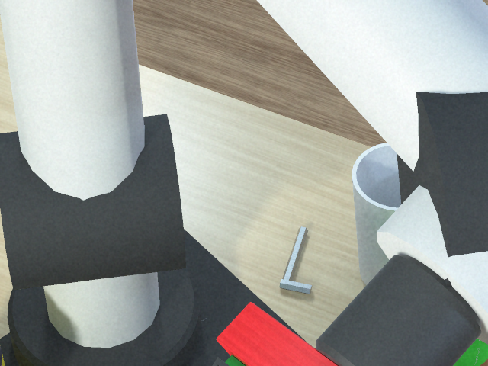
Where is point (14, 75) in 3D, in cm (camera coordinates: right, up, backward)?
(-14.0, 6.5, -99.4)

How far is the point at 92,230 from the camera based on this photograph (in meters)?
1.029

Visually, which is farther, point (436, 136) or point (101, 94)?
point (101, 94)

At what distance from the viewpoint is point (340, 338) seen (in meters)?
0.733

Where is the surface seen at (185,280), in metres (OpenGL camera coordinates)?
(-0.042, -0.070, -1.171)

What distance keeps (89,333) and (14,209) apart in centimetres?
13.7

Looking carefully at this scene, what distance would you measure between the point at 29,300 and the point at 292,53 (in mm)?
1172

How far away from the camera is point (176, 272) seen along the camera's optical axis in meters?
1.176

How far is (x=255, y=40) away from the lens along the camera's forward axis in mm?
2300

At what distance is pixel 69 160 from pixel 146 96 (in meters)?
0.343

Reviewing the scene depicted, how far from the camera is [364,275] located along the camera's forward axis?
1.203 m

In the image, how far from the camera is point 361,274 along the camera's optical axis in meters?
1.212

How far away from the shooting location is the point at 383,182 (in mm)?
1184

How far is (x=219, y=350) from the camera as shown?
1.172m

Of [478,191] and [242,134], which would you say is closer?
[478,191]

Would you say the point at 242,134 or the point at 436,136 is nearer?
the point at 436,136

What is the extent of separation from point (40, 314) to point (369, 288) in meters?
0.455

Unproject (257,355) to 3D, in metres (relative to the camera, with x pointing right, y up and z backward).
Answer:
(0.006, -0.081, -0.765)

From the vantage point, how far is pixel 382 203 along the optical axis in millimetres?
1197

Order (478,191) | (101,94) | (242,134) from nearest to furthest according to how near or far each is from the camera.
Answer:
1. (478,191)
2. (101,94)
3. (242,134)

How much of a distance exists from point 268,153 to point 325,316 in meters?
0.168

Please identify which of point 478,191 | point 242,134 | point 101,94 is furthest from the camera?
point 242,134

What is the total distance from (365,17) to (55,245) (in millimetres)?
348
